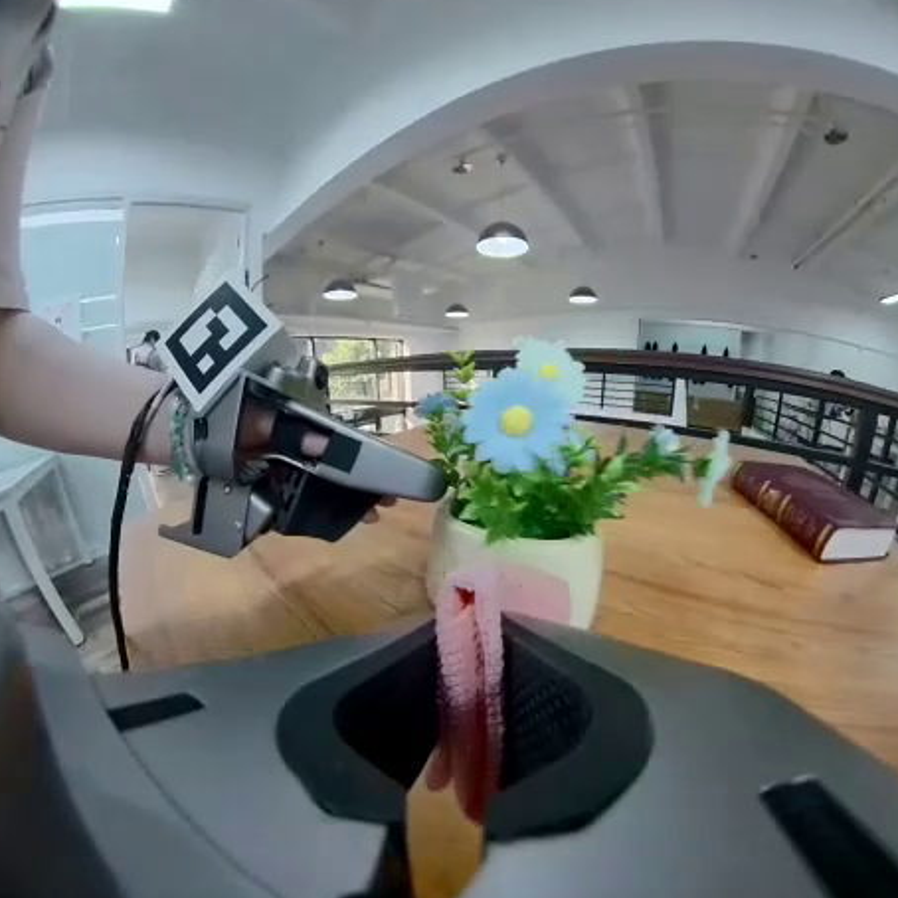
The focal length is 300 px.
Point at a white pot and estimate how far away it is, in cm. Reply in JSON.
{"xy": [459, 544], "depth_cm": 17.8}
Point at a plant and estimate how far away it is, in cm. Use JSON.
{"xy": [535, 449], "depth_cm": 15.2}
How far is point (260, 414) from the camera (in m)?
0.145
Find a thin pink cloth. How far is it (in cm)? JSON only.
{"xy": [471, 602], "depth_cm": 8.7}
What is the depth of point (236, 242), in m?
1.577
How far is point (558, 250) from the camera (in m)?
4.884
